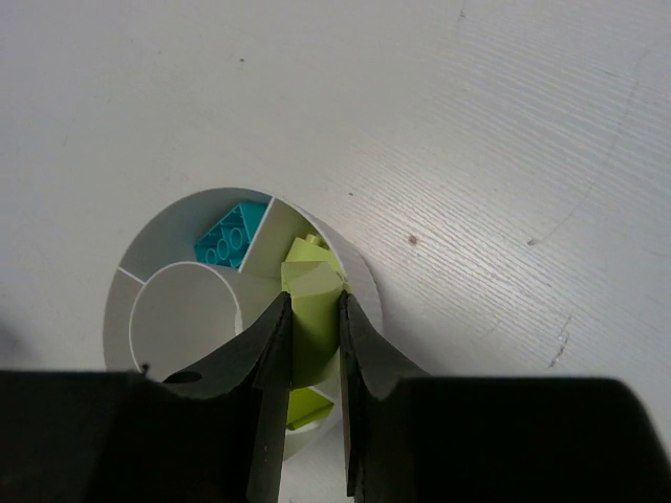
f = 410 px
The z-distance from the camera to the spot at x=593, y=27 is 25.7 centimeters.
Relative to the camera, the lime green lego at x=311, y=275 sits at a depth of 15.1 centimeters.
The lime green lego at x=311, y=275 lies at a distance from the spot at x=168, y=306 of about 9.3 centimeters.
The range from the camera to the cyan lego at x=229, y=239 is 24.3 centimeters.
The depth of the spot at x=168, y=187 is 34.5 centimeters.
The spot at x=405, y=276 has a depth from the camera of 27.5 centimeters.
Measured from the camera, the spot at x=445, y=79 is 28.3 centimeters away.
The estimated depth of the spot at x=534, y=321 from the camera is 24.8 centimeters.
